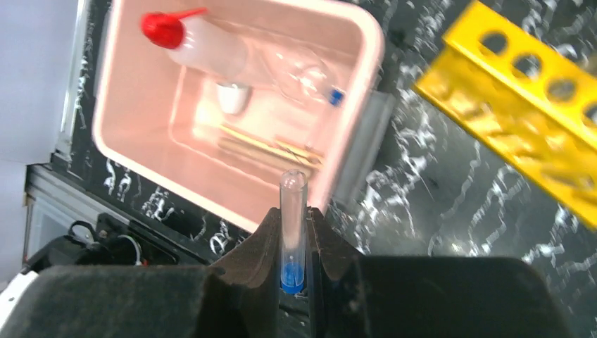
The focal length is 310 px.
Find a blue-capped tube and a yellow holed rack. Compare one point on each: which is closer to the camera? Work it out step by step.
Blue-capped tube: pixel (293, 181), depth ≈ 14.5 cm
Yellow holed rack: pixel (529, 114), depth ≈ 25.8 cm
Comparison: 14.5 < 25.8
Closer to the camera: blue-capped tube
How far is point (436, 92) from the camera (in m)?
0.339
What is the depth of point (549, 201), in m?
0.323
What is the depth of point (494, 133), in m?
0.319
